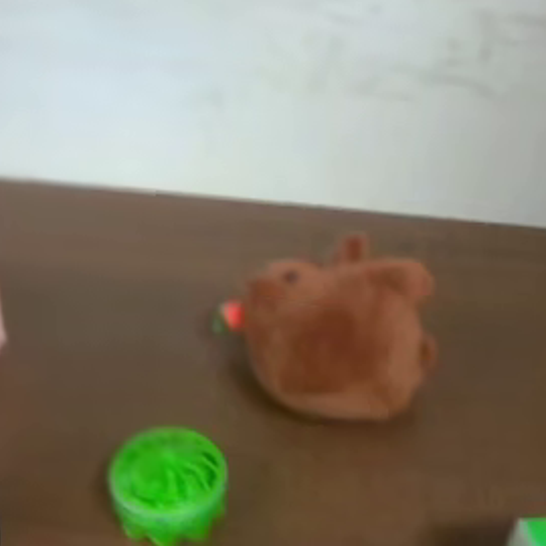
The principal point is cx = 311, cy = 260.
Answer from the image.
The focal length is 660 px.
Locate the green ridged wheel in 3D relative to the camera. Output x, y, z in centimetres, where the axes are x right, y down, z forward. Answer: -6.5, 10.0, 29.5
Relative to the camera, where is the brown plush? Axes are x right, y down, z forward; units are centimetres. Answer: 1.4, 4.0, 34.5
